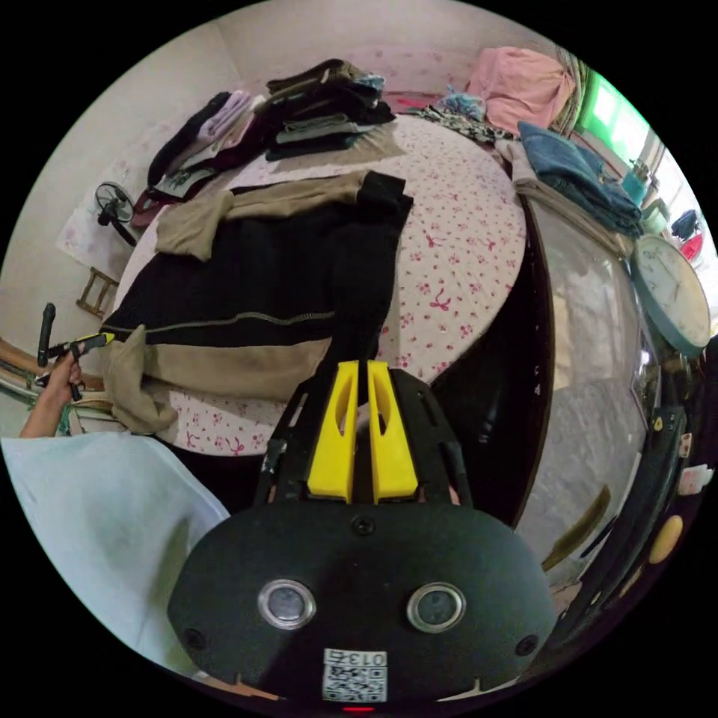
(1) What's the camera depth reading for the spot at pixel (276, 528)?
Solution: 4.3 cm
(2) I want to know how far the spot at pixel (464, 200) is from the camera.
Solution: 28.9 cm
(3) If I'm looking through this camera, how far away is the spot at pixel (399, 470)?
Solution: 6.4 cm
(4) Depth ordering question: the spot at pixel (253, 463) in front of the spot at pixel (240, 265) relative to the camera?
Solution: Yes
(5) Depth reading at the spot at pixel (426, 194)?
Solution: 30.1 cm
